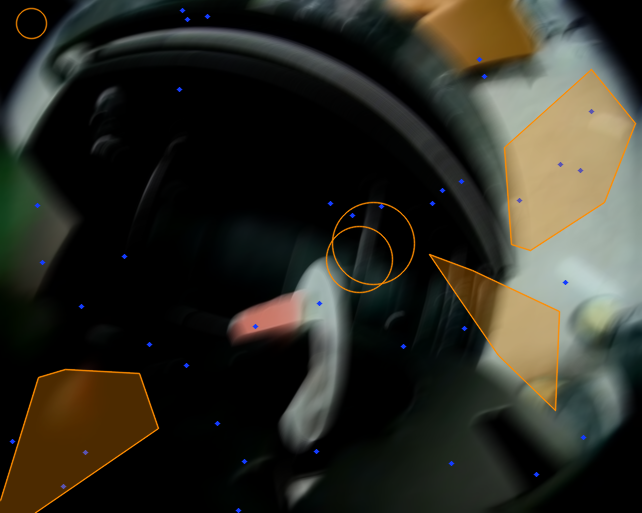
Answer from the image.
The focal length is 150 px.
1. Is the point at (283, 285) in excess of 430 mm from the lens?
No.
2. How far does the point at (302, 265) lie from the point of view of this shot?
321 mm.
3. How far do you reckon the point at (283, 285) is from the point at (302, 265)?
59 mm.
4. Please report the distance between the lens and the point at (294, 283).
317 mm.
